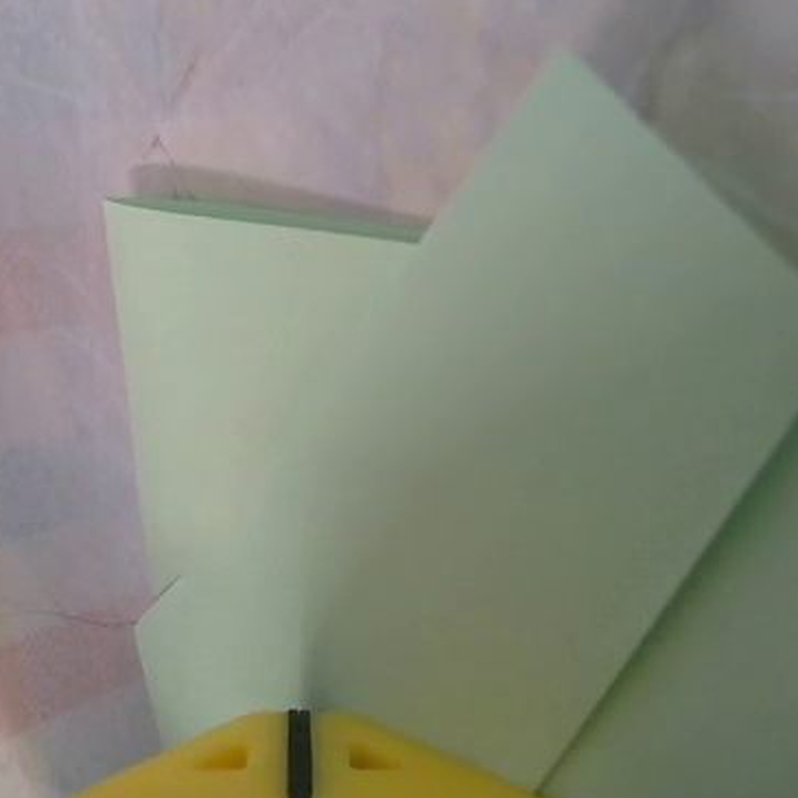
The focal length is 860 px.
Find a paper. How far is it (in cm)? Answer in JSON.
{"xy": [521, 451], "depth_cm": 6.2}
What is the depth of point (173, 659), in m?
0.118
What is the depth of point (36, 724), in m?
0.187
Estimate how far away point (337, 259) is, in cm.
7.1
